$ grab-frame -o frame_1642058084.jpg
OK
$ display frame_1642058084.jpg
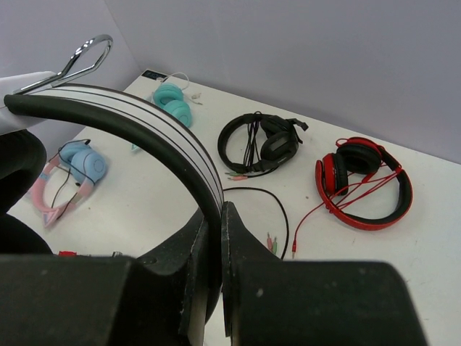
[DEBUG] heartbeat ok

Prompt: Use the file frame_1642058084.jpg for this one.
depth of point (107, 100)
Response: approx. 0.099 m

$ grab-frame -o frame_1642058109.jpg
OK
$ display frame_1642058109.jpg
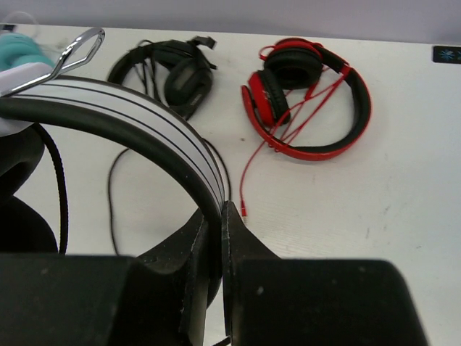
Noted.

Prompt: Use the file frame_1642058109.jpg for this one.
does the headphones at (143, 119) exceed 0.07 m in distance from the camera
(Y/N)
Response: Y

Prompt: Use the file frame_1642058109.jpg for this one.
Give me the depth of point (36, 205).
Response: approx. 0.488 m

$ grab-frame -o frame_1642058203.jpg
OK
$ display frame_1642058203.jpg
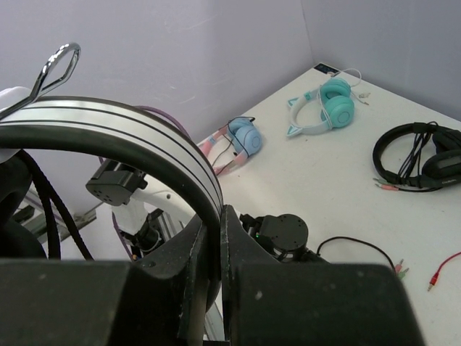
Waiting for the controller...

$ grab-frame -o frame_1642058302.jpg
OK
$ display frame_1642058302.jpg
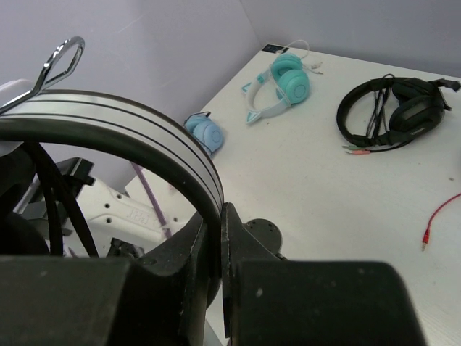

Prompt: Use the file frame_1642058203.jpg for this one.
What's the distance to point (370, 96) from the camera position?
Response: approx. 0.818 m

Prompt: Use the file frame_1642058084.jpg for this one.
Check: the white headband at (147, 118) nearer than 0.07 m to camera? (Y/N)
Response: N

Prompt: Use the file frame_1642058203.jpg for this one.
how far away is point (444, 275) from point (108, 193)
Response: approx. 0.576 m

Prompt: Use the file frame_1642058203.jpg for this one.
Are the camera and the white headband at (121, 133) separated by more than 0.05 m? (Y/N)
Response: Y

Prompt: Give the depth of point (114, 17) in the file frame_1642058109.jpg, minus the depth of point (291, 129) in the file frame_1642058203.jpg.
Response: -0.236 m

